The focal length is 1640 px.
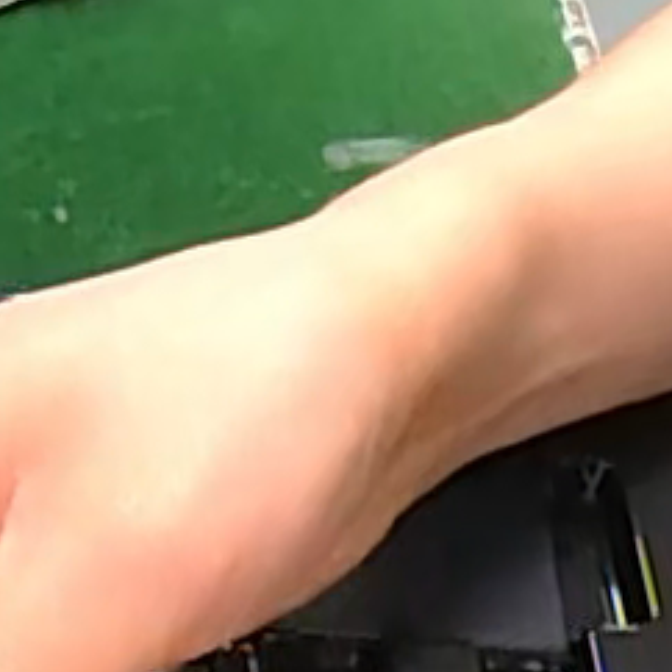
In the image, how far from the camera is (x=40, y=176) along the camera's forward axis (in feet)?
1.283

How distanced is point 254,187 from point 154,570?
22.0cm

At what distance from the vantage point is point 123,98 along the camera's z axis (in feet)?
1.357

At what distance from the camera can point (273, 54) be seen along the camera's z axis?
0.435 m

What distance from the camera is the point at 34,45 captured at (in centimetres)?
42.1

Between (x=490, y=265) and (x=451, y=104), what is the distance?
0.196 meters

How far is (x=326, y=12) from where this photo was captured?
0.449m

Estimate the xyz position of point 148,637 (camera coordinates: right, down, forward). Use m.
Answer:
(-0.022, 0.034, 0.191)

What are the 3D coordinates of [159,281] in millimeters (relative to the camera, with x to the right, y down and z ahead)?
(-24, -7, 223)

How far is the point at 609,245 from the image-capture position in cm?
28.1

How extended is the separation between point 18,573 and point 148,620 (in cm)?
1.6

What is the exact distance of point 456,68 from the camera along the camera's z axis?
0.443 meters

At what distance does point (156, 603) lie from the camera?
0.627ft

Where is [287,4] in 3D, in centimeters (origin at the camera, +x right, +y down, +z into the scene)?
(-1.3, -9.2, 44.8)

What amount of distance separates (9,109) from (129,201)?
0.042 m

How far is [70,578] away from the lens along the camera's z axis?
0.187 m
